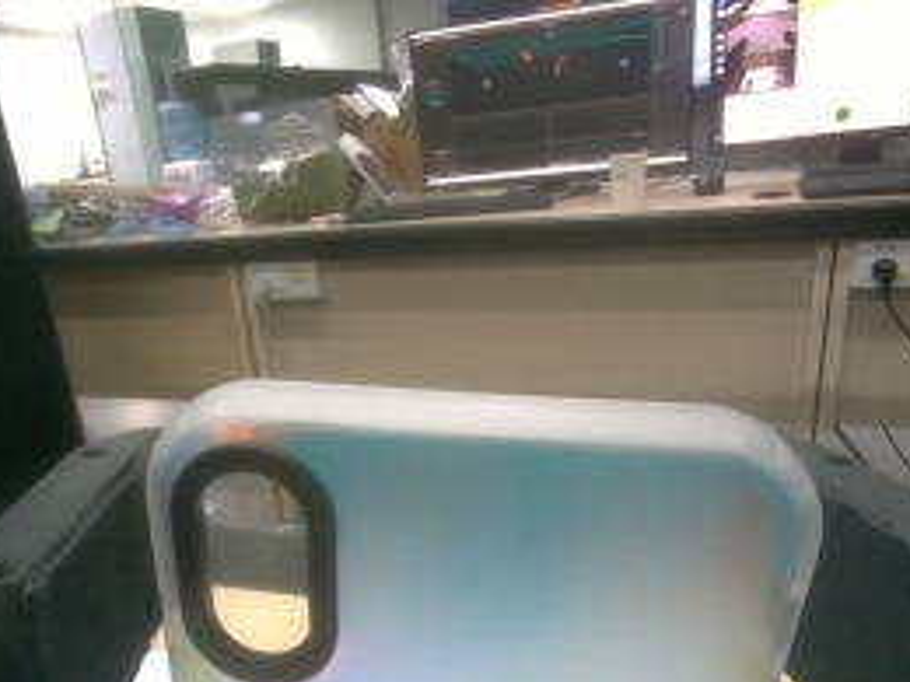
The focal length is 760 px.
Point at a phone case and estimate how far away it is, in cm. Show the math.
Pixel: (558, 543)
Edge pixels: (166, 610), (799, 610)
Size in pixels = 799 − 166 = 633 px
Actual size ≈ 6.8 cm
Depth = focal length × actual size ÷ size in pixels = 760 × 6.8 ÷ 633 = 8.2 cm
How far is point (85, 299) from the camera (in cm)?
185.7
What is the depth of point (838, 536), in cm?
8.6
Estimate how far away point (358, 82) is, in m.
2.014
